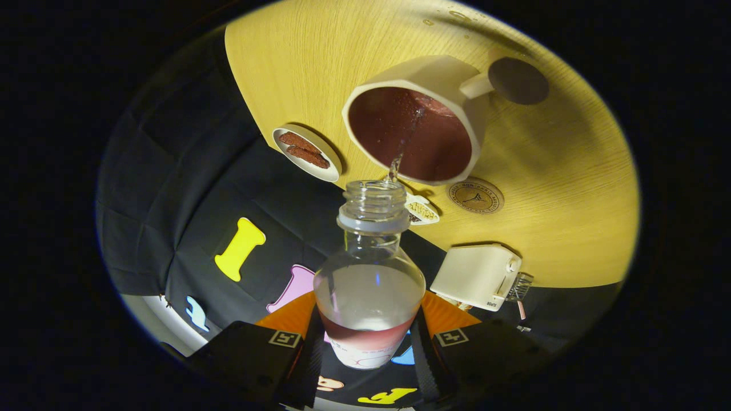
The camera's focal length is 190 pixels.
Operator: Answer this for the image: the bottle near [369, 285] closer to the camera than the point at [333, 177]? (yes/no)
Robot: yes
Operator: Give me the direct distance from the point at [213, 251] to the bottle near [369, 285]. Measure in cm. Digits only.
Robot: 89.4
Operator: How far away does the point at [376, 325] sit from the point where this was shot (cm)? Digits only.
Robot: 8.3
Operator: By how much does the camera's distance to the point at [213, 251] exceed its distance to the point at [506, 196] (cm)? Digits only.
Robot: 38.3
